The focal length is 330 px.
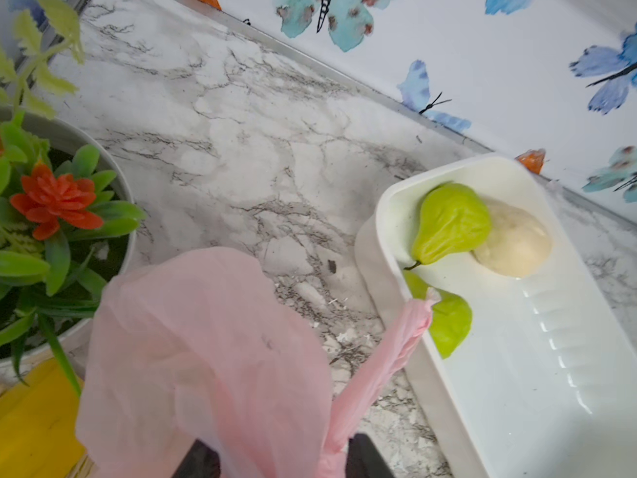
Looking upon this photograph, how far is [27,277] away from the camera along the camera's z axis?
4.34 inches

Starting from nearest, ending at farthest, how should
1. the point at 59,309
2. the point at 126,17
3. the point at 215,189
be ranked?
the point at 59,309
the point at 215,189
the point at 126,17

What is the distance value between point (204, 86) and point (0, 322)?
11.94 inches

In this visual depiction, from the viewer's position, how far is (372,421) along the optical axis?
31.1 centimetres

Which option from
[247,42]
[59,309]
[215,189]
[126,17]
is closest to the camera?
[59,309]

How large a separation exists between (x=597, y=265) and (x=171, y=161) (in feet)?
2.024

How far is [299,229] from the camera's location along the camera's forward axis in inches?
13.78

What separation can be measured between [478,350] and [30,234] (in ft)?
1.381

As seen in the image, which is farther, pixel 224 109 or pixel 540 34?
pixel 540 34

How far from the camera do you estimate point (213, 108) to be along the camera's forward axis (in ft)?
1.168

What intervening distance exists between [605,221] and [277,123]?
560 mm

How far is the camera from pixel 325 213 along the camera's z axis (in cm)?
37.2

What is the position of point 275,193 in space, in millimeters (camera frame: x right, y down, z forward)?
(-48, -44, 353)

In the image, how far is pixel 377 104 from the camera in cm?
47.1

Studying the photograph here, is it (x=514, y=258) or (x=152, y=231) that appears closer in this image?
(x=152, y=231)

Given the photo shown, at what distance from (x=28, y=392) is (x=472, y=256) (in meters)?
0.465

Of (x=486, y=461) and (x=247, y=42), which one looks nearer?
(x=486, y=461)

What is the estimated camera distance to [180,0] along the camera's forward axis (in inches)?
15.68

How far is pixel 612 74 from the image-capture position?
0.459m

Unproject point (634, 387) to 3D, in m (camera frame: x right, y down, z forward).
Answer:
(0.335, 0.151, 0.391)

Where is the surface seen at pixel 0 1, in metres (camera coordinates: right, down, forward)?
(-0.319, -0.223, 0.305)

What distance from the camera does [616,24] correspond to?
0.413 metres

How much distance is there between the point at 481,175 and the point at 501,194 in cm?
3.8
